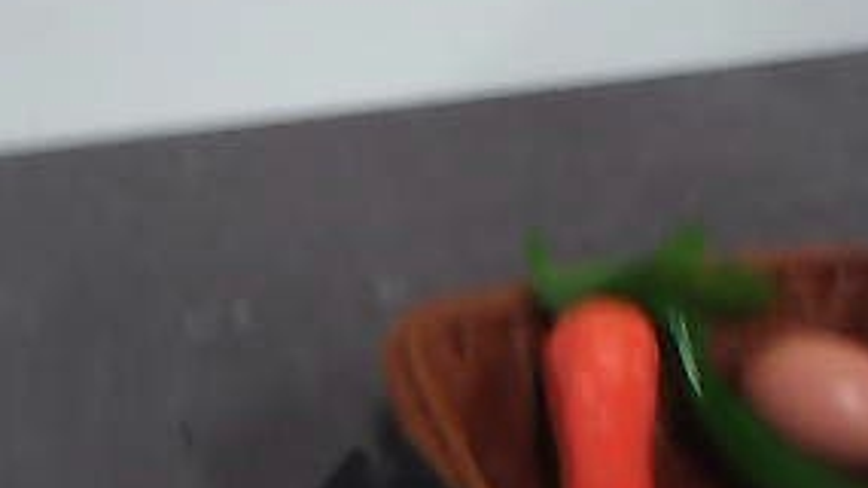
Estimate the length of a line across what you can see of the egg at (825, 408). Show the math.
True size ~ 4.1 cm
Endpoints: (805, 449), (858, 343)
Size in pixels = sqrt((858 - 805)**2 + (449 - 343)**2) = 119 px
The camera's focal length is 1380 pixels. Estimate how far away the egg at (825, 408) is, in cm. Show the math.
Depth = focal length * true size / size in pixels = 1380 * 4.1 / 119 = 47.5 cm
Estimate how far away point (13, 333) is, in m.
0.59
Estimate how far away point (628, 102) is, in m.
0.79
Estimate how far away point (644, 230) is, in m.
0.65
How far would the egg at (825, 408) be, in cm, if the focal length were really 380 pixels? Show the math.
Depth = focal length * true size / size in pixels = 380 * 4.1 / 119 = 13.1 cm
